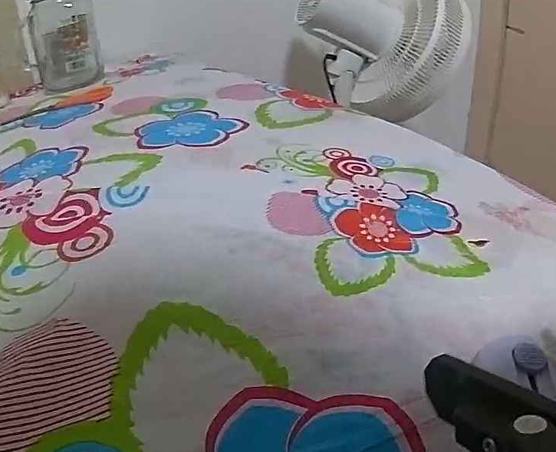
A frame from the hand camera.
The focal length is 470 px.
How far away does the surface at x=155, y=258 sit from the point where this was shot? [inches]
8.0 inches
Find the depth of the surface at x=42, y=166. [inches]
12.3 inches
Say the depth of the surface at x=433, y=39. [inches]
25.3 inches
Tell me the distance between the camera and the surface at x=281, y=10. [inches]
31.5 inches
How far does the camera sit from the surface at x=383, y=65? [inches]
28.7 inches
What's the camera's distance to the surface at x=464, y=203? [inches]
9.5 inches
